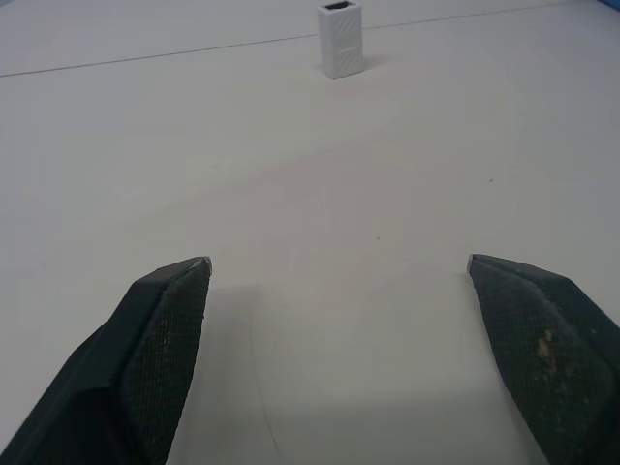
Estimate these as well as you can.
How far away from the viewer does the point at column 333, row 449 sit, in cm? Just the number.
8.3

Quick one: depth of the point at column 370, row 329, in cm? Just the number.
10.2

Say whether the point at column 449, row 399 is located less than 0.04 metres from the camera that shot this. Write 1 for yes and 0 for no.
0

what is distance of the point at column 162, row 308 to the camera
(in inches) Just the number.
2.7

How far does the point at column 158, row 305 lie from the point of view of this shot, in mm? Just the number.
69

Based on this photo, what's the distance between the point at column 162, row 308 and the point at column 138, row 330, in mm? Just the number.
7

